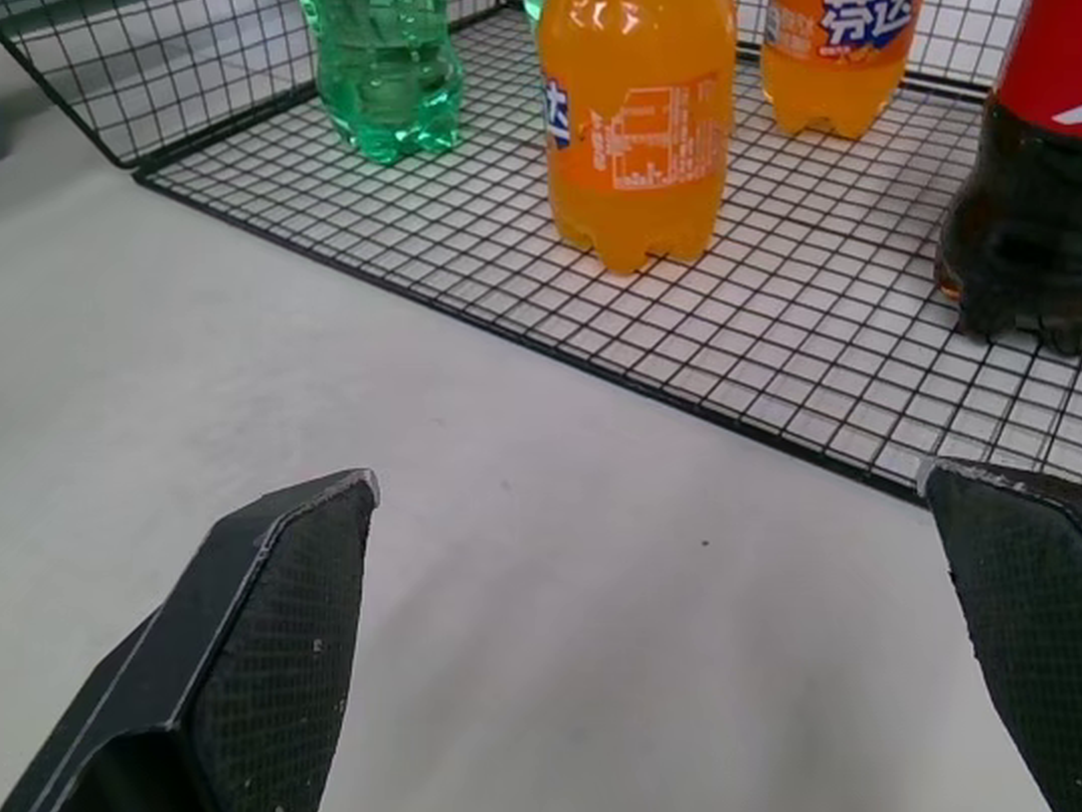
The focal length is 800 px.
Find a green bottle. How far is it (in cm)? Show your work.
Position in the image: (389, 79)
Edge pixels: (316, 77), (452, 51)
Span in the image = sqrt((452 - 316)^2 + (77 - 51)^2) = 138 px
Actual span: about 5.8 cm
Distance = focal length * actual span / span in the image = 800 * 5.8 / 138 = 33.6 cm
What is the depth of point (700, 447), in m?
0.213
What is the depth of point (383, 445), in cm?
21.7
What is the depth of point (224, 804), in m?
0.061
